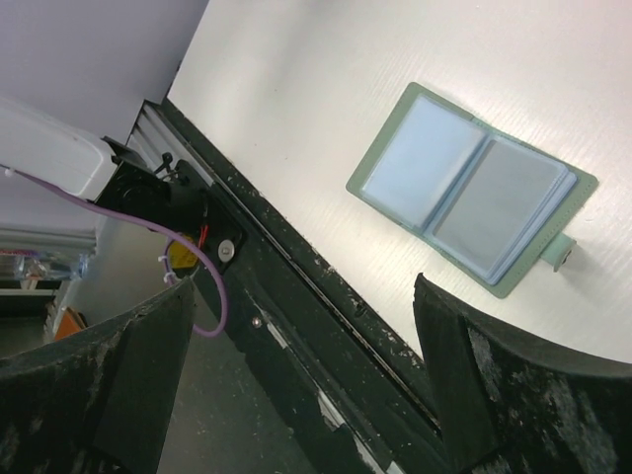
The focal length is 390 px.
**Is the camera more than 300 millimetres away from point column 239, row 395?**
yes

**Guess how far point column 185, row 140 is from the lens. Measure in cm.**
59.2 centimetres

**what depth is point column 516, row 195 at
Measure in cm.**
27.6 centimetres

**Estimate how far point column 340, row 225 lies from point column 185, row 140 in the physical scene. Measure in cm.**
33.5 centimetres

